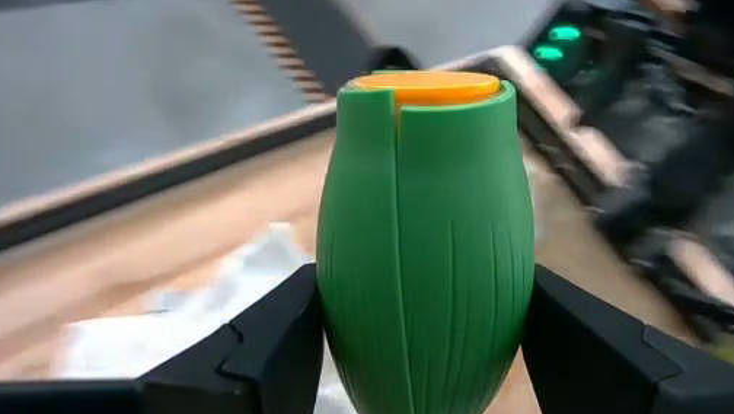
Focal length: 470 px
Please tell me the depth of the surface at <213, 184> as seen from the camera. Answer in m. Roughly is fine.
0.56
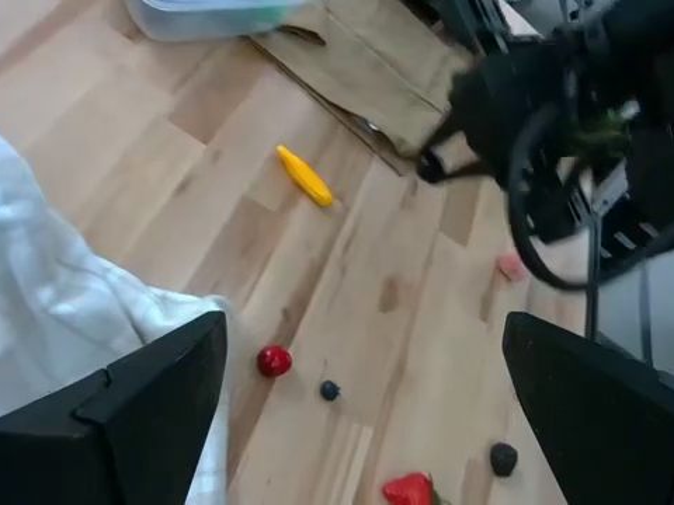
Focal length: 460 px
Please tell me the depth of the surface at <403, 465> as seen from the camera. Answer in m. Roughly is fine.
0.35
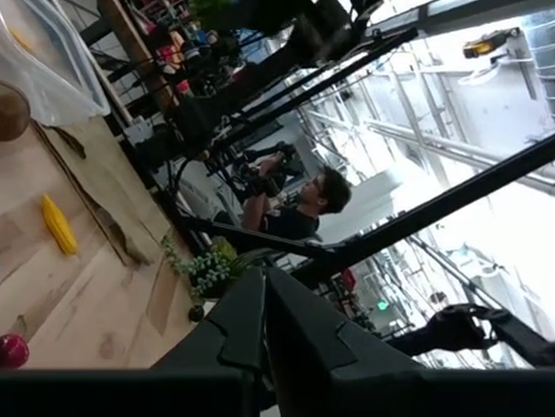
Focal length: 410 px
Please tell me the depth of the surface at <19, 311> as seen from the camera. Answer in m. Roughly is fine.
0.28
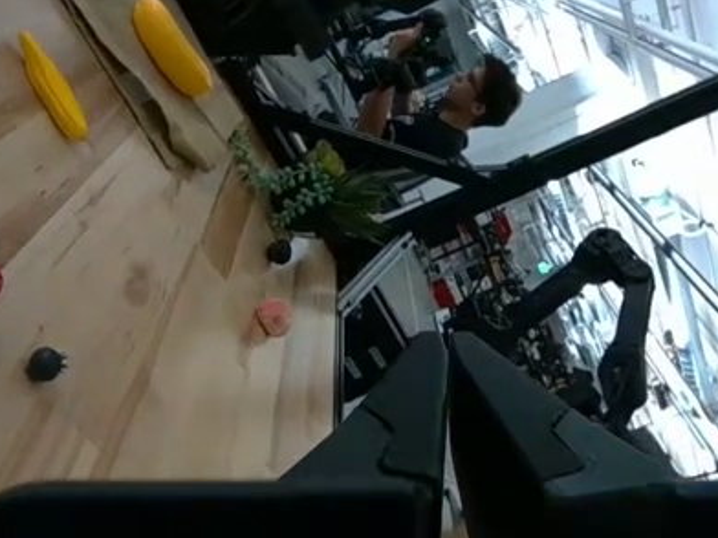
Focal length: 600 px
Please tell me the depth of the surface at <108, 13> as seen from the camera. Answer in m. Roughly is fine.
0.48
